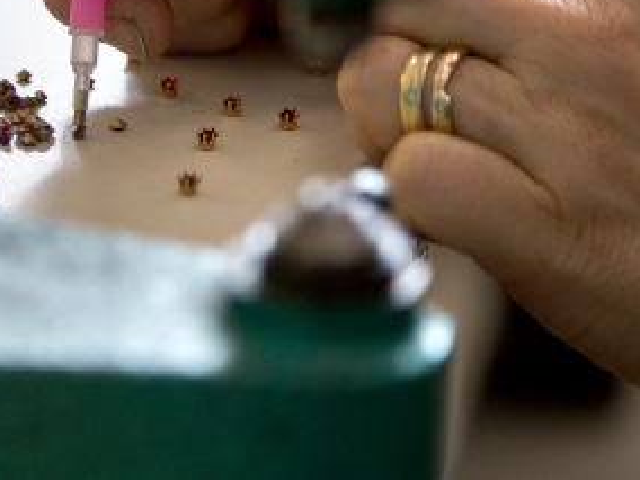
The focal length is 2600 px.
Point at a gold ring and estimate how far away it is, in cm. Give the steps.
Pixel: (413, 89)
Edges: (406, 131), (422, 48)
Span in pixels = sqrt((422 - 406)^2 + (131 - 48)^2) = 85 px
Actual span: about 1.9 cm
Distance from the camera = focal length * actual span / span in pixels = 2600 * 1.9 / 85 = 58.1 cm
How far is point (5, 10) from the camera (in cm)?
70.9
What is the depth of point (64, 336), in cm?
48.3
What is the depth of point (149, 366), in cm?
47.4
